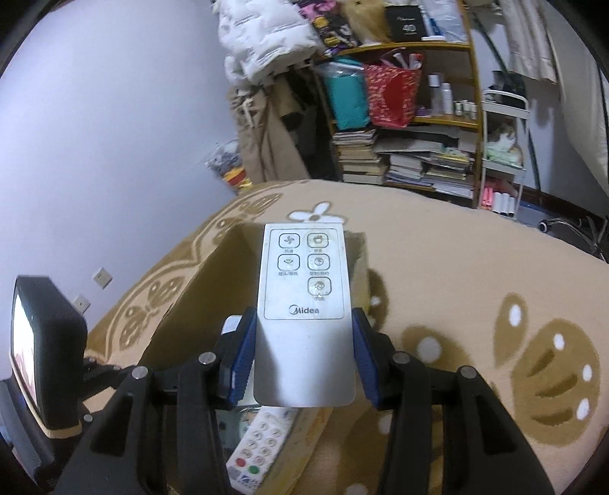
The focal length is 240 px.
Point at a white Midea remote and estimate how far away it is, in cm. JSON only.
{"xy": [304, 304], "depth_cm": 11.1}
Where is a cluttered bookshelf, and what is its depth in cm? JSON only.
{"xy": [411, 152], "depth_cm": 87.3}
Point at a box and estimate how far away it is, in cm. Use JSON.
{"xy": [198, 304], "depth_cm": 21.0}
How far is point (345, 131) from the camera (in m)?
0.945
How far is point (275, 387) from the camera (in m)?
0.093
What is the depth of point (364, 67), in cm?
65.6
